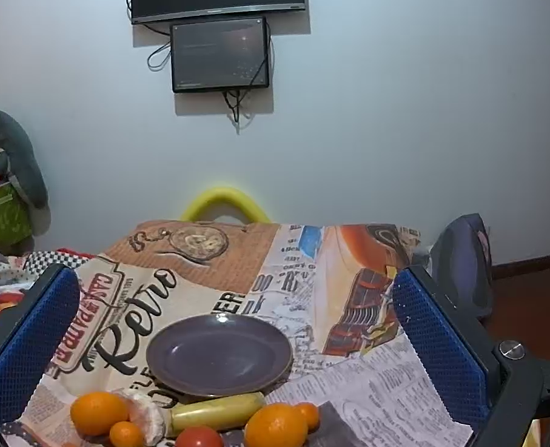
How far from the camera would you say the spot at pixel [488, 252] is?
A. 2.1 meters
B. 3.1 meters
C. 1.0 meters
D. 1.5 meters
D

How far from the camera would you say the spot at pixel [371, 105] is?
A. 0.3 meters
B. 1.5 meters
C. 0.7 meters
B

How far from the camera would you say the spot at pixel [166, 438] is?
A. 0.4 meters
B. 0.2 meters
C. 0.1 meters
A

How far from the camera would you say the spot at pixel [67, 180] is?
A. 2.4 meters
B. 1.6 meters
C. 1.0 meters
B

